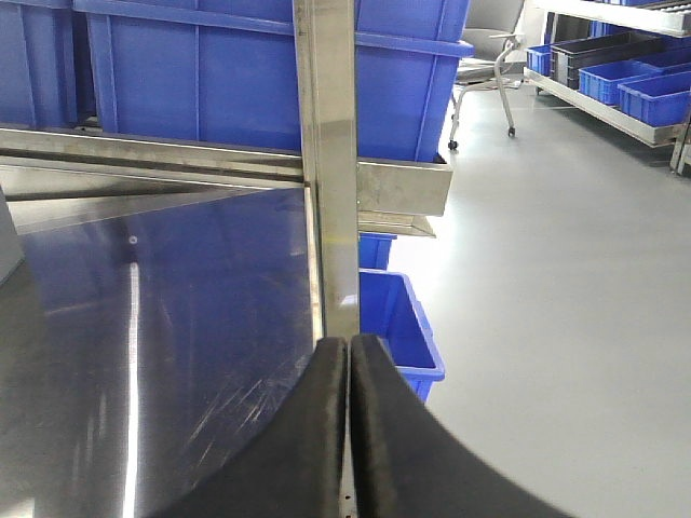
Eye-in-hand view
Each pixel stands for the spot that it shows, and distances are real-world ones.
Between pixel (195, 58) and pixel (457, 423), the distance is one hundred four centimetres.
The camera sees the table at (216, 313) at a depth of thirty-nine centimetres.
The estimated depth of pixel (655, 307) from the camera is one hundred seventy-three centimetres.
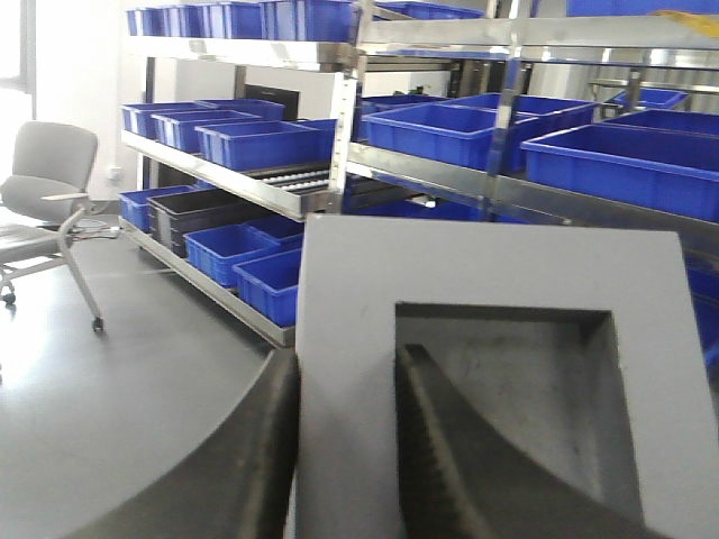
Between pixel (162, 321) and the racks at (343, 147), the distance is one hundred twenty-six centimetres.
The camera sees the racks at (343, 147) at a depth of one hundred ninety-seven centimetres.
The estimated depth of pixel (162, 321) from the camera is two hundred fifty-eight centimetres.
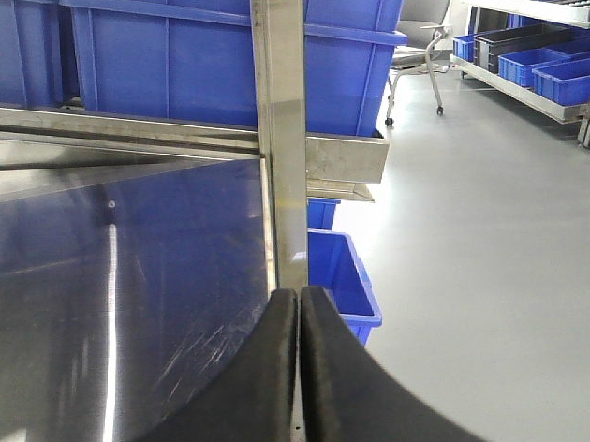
Between the small blue bin at (344, 276) and the post at (278, 138), the distance is sixty-two centimetres.
The camera sees the small blue bin at (344, 276) at a depth of one hundred sixteen centimetres.
The estimated depth of the post at (278, 138) from the camera is sixty-one centimetres.
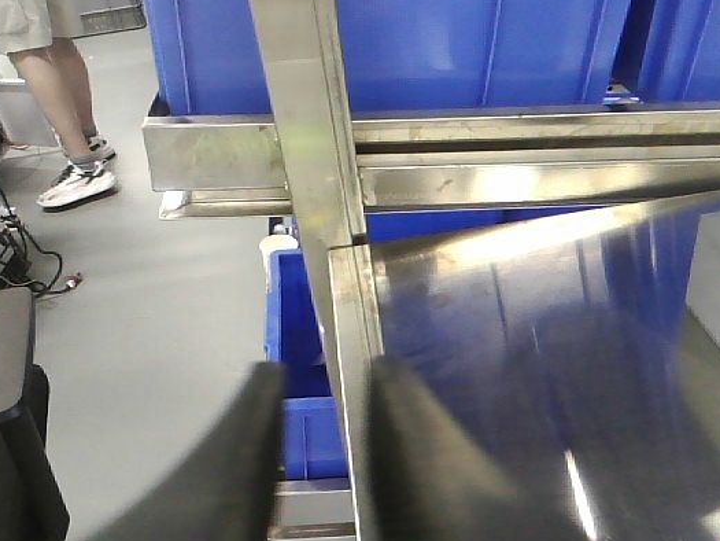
Between pixel (547, 30) and the table at (479, 332), the distance is twenty-nine centimetres.
The camera sees the table at (479, 332) at a depth of fifty-one centimetres.
The estimated depth of pixel (520, 282) from the camera is fifty-five centimetres.
